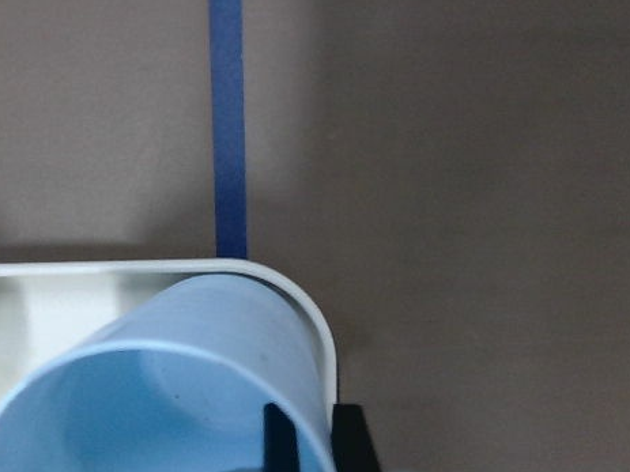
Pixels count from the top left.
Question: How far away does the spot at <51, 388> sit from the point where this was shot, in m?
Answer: 0.156 meters

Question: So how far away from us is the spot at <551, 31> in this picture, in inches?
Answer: 7.7 inches

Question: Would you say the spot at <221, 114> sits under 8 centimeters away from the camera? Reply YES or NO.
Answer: NO

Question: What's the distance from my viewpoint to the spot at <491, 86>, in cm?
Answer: 19.8 centimeters

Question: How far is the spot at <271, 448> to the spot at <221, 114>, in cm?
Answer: 10.3 centimeters

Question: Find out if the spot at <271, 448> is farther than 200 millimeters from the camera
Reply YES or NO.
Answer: NO

